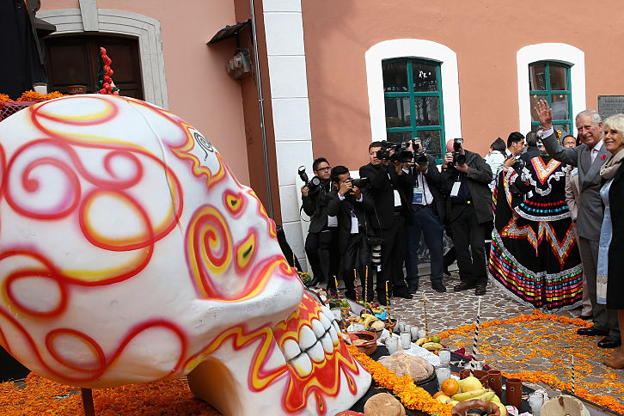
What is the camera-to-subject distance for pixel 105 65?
3.19 metres

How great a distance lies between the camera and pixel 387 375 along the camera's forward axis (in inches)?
132

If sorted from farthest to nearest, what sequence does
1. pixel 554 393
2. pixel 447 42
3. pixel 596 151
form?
1. pixel 447 42
2. pixel 596 151
3. pixel 554 393

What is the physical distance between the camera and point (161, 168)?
235 centimetres

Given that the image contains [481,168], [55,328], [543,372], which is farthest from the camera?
[481,168]

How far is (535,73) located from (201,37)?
5421mm

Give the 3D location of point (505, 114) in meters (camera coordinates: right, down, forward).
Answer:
(3.11, -1.49, 9.02)

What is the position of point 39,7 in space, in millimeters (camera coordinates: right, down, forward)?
(-3093, -2281, 6885)

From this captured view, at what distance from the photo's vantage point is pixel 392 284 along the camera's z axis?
6866 mm

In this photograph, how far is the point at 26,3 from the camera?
5.50m

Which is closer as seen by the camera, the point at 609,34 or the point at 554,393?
the point at 554,393

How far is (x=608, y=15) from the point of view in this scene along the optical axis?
9.81 meters

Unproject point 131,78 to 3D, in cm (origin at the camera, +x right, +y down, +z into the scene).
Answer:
(-235, -168, 774)

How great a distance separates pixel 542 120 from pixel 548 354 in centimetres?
218

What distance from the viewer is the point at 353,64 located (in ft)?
26.6

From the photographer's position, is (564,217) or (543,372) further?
(564,217)

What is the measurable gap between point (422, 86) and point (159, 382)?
21.0 feet

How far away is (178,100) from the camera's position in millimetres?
7753

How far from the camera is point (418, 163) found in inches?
271

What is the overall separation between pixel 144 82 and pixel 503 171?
461 cm

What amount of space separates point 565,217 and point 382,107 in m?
3.48

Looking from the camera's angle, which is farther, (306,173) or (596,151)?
(306,173)

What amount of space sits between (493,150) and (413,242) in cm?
231
